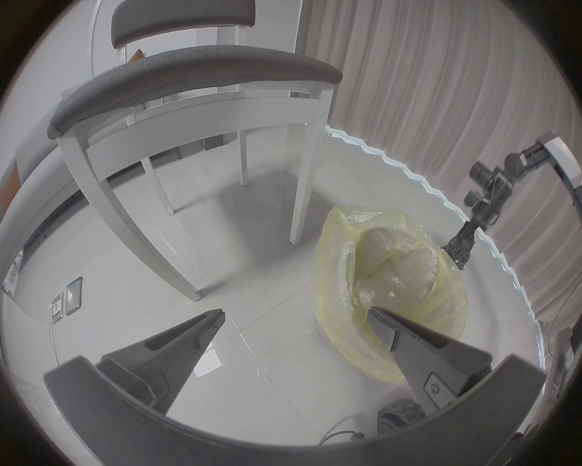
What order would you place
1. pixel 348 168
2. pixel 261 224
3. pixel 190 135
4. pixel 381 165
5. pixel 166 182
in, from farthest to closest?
pixel 381 165 → pixel 348 168 → pixel 166 182 → pixel 261 224 → pixel 190 135

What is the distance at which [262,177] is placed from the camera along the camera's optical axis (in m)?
0.728

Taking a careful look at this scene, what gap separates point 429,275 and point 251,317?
401 mm

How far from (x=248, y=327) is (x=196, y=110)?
16.29 inches

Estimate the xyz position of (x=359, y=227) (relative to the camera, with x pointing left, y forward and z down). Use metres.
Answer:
(-0.108, 0.234, -0.010)

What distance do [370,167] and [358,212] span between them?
95.5 cm

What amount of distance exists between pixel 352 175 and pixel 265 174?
50.0 centimetres

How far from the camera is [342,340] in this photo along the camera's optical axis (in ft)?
0.482

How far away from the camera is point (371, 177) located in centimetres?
87.3

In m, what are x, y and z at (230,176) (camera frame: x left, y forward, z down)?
(0.295, 0.710, -0.280)

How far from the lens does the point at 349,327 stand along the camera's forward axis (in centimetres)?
15.0

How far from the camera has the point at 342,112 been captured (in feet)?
4.061

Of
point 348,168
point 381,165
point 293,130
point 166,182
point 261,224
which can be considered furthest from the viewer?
point 293,130

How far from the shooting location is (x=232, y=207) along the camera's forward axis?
1.901ft

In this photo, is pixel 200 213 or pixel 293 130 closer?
pixel 200 213

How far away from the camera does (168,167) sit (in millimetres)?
737

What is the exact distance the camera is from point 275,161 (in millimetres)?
845

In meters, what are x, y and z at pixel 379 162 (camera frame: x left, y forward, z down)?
(-0.689, 1.066, -0.556)

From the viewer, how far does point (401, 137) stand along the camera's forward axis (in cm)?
95.1

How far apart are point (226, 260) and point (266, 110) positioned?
395 millimetres

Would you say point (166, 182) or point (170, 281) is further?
point (166, 182)

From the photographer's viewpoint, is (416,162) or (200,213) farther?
(416,162)

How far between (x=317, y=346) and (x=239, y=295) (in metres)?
0.231
